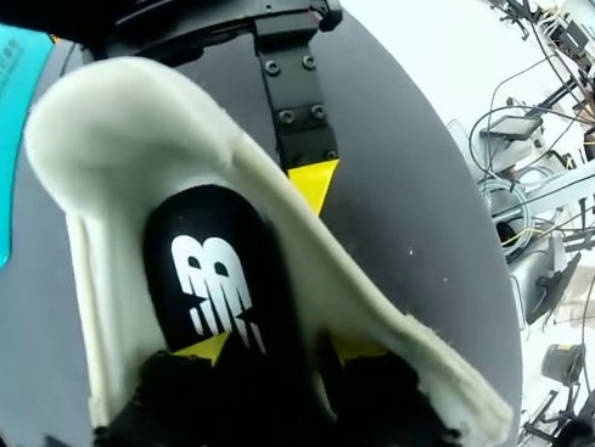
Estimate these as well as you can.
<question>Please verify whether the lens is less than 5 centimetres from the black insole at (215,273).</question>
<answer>No</answer>
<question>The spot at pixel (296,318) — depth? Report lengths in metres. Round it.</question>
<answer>About 0.11 metres</answer>
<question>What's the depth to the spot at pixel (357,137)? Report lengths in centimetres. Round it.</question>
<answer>About 16 centimetres</answer>
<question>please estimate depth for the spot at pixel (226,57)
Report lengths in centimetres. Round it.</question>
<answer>About 17 centimetres</answer>
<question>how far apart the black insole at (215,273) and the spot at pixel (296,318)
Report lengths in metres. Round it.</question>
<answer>About 0.04 metres</answer>
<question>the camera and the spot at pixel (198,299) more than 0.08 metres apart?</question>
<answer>Yes</answer>
